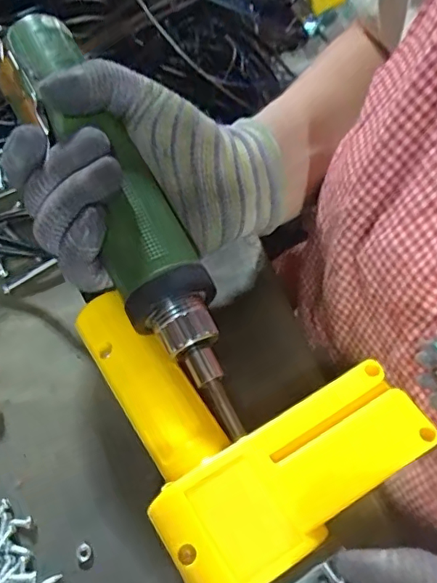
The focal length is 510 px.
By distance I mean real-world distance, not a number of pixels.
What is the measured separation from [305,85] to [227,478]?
24.8 cm

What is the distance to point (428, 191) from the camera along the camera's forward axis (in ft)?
0.729

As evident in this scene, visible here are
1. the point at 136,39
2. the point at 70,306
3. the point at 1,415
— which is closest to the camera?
the point at 1,415

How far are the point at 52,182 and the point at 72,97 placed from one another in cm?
4.2

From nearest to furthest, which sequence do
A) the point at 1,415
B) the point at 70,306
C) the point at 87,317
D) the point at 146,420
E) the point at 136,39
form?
the point at 146,420 → the point at 87,317 → the point at 1,415 → the point at 70,306 → the point at 136,39

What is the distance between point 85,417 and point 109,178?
12.8 cm

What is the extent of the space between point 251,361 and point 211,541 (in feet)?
0.391

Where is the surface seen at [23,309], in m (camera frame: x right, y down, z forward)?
(-0.124, 0.012, 0.315)

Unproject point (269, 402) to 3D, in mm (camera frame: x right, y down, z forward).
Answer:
(26, 58, 271)

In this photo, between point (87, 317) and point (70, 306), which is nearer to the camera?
point (87, 317)

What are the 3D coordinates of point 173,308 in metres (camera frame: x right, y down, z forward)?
(-0.020, 0.008, 0.220)

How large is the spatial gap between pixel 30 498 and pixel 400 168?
0.233m

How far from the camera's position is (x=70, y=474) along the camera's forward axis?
0.252 metres

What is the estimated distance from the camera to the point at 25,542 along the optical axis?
0.757 ft

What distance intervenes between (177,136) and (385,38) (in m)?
0.160

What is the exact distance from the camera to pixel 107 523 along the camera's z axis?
237 mm

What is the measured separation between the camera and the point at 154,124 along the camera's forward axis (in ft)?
0.838

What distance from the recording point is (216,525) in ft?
0.616

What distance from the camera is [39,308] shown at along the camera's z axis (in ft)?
1.040

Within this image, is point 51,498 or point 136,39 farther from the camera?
point 136,39

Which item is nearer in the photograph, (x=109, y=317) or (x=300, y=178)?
(x=109, y=317)

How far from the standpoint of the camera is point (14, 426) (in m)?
0.267

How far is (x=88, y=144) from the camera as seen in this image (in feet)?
0.738
